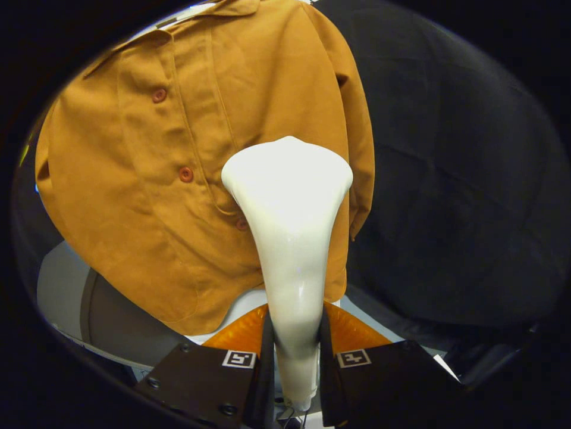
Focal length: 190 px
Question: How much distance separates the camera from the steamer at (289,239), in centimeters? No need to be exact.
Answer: Approximately 11 cm.

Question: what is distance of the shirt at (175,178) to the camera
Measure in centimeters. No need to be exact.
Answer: It's 15 cm away.

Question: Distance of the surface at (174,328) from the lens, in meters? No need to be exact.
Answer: Approximately 0.23 m.

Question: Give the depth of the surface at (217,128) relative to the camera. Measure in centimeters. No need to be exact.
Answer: It's about 14 cm away.

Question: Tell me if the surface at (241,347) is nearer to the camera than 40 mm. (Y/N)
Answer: N.

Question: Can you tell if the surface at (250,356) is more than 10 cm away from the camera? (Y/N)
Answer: N.

